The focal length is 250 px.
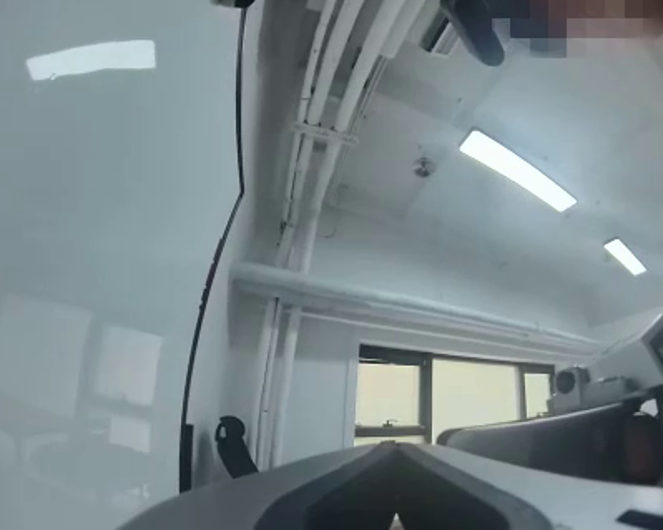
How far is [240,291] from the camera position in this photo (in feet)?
7.80

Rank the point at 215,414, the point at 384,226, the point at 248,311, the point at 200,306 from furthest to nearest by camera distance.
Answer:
the point at 384,226 → the point at 248,311 → the point at 215,414 → the point at 200,306

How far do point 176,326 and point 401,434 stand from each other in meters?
2.73

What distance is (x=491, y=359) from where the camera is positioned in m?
2.91

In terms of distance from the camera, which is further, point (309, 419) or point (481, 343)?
point (481, 343)

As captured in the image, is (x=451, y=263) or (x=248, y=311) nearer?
(x=248, y=311)

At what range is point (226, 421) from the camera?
1458 mm

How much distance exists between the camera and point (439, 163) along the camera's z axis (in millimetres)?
2434

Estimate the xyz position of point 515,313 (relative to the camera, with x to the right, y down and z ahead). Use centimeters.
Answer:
(262.8, 61.0, 292.6)

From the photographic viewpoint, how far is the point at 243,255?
228.7cm

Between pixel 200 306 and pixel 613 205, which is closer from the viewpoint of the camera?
pixel 200 306

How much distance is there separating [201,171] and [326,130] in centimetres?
144.3

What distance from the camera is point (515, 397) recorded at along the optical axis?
277.8cm

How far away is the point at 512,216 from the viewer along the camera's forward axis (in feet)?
8.90

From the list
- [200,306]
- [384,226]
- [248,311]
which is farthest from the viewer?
[384,226]

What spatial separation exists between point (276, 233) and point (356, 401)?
184.8cm

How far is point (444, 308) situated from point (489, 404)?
6.381 feet

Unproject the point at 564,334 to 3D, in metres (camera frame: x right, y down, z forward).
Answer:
(3.218, 0.852, 2.451)

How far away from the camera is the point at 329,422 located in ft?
6.58

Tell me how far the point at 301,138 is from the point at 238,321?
1.60 metres

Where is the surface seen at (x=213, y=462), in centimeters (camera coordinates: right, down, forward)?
(-105.2, 150.4, 162.5)

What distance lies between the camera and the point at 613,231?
226.3 centimetres

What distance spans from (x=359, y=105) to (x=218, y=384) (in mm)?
2439
